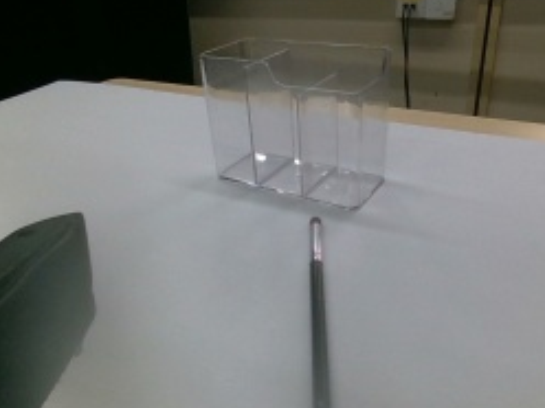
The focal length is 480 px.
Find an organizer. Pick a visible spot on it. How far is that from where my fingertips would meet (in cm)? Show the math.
Where the fingertips would meet: pixel (318, 224), depth ≈ 11.2 cm
Organizer: pixel (295, 93), depth ≈ 31.3 cm
Ahead = object depth - fingertip depth = 31.3 - 11.2 = 20.1 cm
Right of the fingertips ≈ 0.1 cm
Down from the fingertips ≈ -7.4 cm
Straight-line distance = √(ahead² + right² + down²) = √(20.1² + 0.1² + (-7.4)²) = 21.4 cm
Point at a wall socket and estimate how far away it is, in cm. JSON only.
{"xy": [434, 7], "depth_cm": 140.4}
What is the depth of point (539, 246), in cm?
28.2
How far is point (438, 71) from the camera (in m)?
1.509
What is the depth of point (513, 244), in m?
0.285
